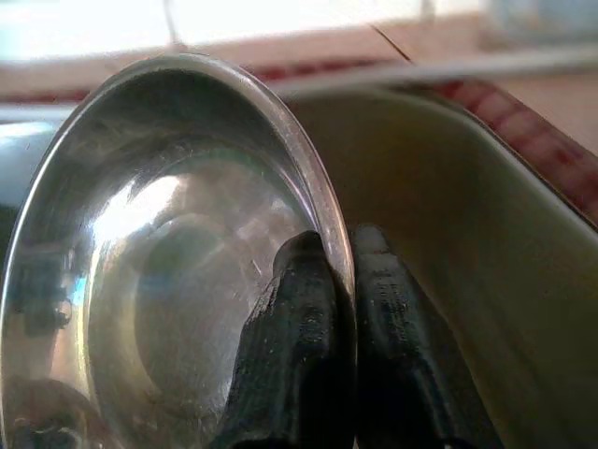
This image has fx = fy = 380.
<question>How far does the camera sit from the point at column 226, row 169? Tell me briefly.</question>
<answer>Approximately 13.7 cm.</answer>
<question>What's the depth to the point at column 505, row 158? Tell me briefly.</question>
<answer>Depth: 16.5 cm.</answer>
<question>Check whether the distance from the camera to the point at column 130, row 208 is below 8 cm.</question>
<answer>no</answer>
